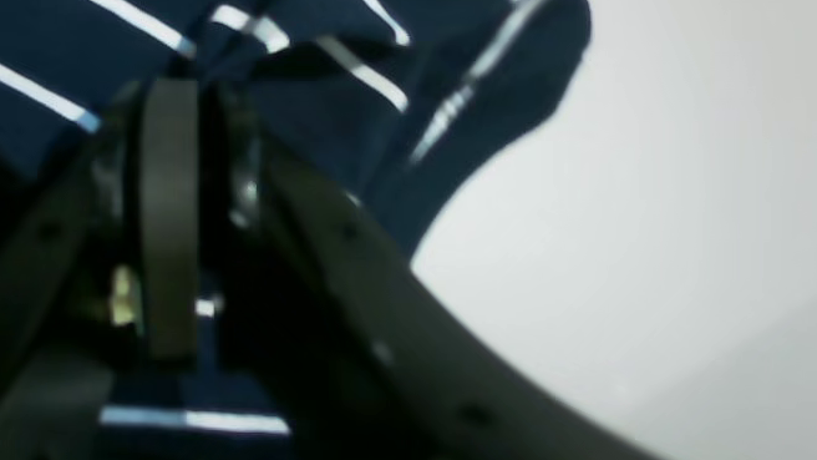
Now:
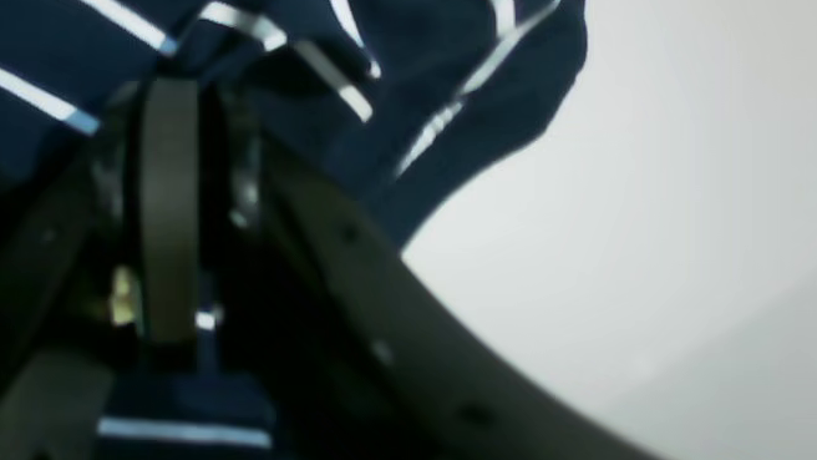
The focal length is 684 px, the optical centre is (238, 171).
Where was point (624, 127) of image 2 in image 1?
[632, 138]
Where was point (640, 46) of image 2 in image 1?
[647, 58]
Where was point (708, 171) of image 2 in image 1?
[720, 186]
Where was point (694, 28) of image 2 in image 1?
[702, 41]
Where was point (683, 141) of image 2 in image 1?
[693, 155]
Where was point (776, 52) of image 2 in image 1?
[788, 69]
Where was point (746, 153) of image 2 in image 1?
[760, 170]
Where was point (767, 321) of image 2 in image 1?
[787, 345]
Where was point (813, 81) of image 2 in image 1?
out of view
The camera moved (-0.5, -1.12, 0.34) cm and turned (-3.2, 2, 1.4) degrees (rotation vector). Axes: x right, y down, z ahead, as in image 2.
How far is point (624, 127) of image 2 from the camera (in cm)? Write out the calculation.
In image 1: (632, 138)
Lens distortion: small
Corrected for the turn = (632, 138) rotated by (3.2, -2, -1.4) degrees = (601, 91)
Disparity in y = 91 - 127 = -36 px
Pixels from centre = 91 - 171 = -80 px
Depth = (focal length * move down - pixels from centre * move ahead) / disparity = (684 * (-1.12) - (-80) * 0.34) / (-36) = (-766.08 - (-27.2)) / (-36) = -738.88 / (-36) = 20.5 cm
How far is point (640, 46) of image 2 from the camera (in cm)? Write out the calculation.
In image 1: (647, 58)
Lens distortion: small
Corrected for the turn = (647, 58) rotated by (3.2, -2, -1.4) degrees = (616, 11)
Disparity in y = 11 - 46 = -35 px
Pixels from centre = 11 - 171 = -160 px
Depth = (focal length * move down - pixels from centre * move ahead) / disparity = (684 * (-1.12) - (-160) * 0.34) / (-35) = (-766.08 - (-54.4)) / (-35) = -711.68 / (-35) = 20.3 cm
